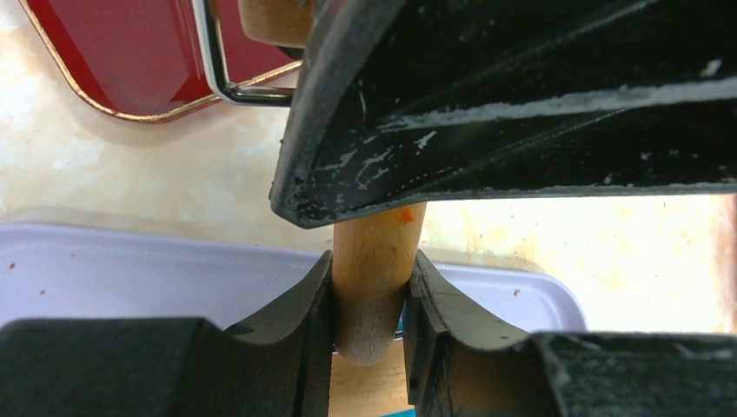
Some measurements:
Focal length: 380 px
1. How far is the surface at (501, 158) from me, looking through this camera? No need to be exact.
0.06 m
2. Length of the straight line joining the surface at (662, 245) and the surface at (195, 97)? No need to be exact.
0.32 m
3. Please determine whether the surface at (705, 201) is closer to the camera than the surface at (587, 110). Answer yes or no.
no
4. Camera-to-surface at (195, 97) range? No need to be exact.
0.19 m
